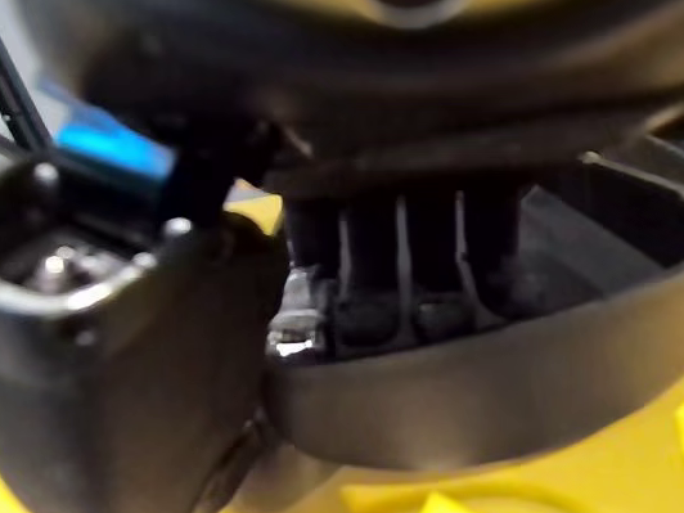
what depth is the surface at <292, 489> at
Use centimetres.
The camera is 9.6 cm from the surface at <292, 489>.
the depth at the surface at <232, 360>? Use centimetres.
Roughly 6.8 cm from the viewpoint.
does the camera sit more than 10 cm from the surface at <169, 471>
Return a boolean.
false
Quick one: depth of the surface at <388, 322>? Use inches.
Looks like 3.4 in.
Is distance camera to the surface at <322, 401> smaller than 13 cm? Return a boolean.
true
